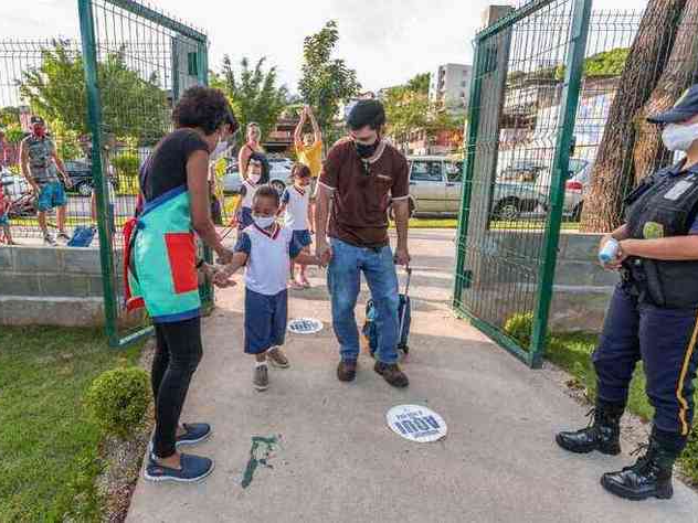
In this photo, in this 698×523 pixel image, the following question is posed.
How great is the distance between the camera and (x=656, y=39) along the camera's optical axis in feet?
17.7

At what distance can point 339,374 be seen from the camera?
3.46 metres

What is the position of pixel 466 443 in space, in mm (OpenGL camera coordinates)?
(671, -1045, -2791)

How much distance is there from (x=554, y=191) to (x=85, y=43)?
3479 mm

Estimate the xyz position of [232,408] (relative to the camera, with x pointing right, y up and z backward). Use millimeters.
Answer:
(-751, -948, -3013)

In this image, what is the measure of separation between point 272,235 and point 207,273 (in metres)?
0.67

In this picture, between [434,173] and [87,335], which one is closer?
[87,335]

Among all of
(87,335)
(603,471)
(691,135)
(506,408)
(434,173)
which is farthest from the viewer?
(434,173)

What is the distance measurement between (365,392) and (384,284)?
762 millimetres

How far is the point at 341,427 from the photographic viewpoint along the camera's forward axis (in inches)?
113

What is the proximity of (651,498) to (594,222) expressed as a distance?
12.6 ft

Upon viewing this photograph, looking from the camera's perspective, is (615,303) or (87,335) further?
(87,335)

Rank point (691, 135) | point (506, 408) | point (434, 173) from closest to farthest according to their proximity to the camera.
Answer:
point (691, 135), point (506, 408), point (434, 173)

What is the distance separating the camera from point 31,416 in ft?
9.39

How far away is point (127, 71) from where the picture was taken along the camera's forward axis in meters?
3.82

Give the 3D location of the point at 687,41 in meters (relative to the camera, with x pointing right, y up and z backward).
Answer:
(3.44, 2.25, -5.12)

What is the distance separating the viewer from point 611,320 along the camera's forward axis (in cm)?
257

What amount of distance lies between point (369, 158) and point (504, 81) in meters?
1.90

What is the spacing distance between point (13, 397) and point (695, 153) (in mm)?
4127

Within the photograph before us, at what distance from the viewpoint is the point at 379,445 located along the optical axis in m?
2.72

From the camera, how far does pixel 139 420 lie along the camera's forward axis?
8.78 feet

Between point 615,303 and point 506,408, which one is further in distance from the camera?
point 506,408

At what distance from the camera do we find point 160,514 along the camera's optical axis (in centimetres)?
212
